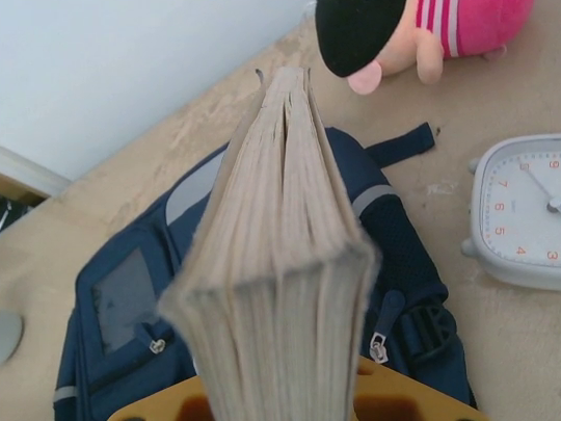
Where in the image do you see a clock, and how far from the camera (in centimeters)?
(550,210), 22.5 centimeters

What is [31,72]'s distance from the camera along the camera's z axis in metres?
0.561

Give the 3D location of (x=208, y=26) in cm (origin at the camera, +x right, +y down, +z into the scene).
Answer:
(-9.3, -23.8, 53.7)

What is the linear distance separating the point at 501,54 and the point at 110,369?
0.419m

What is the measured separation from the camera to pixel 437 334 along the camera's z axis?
0.224 meters

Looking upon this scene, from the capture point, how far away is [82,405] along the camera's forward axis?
35.7 centimetres

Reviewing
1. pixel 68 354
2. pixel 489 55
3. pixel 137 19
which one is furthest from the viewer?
pixel 137 19

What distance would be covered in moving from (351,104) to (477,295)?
220mm

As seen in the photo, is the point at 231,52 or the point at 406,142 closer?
the point at 406,142

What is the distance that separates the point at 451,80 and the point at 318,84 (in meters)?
0.144

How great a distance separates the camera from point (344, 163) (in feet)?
0.978

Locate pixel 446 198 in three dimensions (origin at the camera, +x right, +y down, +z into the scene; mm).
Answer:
(128, -10, 308)

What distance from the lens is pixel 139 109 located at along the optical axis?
63.6 cm

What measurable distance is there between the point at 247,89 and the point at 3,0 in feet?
0.943

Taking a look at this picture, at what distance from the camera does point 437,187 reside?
0.315 metres

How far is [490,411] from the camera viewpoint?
236mm

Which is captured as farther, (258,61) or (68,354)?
(258,61)

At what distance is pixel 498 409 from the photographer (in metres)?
0.234
